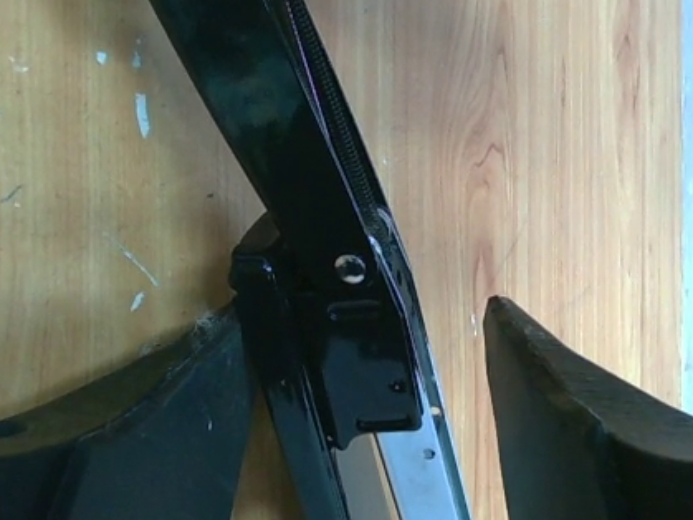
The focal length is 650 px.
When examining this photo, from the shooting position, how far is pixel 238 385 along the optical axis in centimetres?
13.2

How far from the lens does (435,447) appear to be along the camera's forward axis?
0.147 meters

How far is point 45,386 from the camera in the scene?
0.401ft

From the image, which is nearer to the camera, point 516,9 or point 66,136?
point 66,136

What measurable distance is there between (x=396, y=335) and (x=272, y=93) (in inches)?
2.06

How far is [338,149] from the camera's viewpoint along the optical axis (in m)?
0.117

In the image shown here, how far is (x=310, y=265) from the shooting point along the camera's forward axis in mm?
125

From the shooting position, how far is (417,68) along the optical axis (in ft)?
0.691

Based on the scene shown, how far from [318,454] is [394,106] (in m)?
0.110

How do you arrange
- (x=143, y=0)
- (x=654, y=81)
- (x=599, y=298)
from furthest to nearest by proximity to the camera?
(x=654, y=81), (x=599, y=298), (x=143, y=0)

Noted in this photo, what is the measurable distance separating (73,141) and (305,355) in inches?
2.39

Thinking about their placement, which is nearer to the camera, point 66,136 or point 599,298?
point 66,136

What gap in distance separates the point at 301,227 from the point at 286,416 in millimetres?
43

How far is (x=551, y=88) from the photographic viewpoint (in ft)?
0.976

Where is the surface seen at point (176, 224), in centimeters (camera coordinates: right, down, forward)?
(-3.7, -0.8, 14.2)

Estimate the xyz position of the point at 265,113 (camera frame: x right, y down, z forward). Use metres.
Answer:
(-0.014, -0.026, 0.113)

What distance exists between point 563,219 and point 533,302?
0.053 m

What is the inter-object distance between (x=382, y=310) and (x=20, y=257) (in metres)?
0.066

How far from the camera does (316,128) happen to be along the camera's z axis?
0.371 ft

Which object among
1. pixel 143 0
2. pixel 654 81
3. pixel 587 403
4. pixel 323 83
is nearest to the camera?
pixel 587 403

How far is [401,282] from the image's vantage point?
128 mm

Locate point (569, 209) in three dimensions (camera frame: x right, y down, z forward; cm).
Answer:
(11.3, -2.5, 31.7)

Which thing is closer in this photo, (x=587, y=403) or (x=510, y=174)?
(x=587, y=403)
